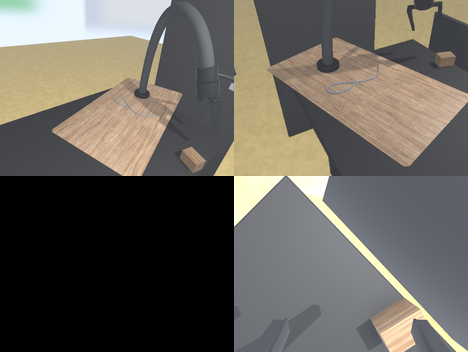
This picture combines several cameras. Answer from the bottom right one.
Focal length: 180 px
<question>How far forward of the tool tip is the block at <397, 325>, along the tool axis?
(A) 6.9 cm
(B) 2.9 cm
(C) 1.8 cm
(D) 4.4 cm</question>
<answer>A</answer>
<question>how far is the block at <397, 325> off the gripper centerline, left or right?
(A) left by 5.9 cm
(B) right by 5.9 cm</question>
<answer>B</answer>
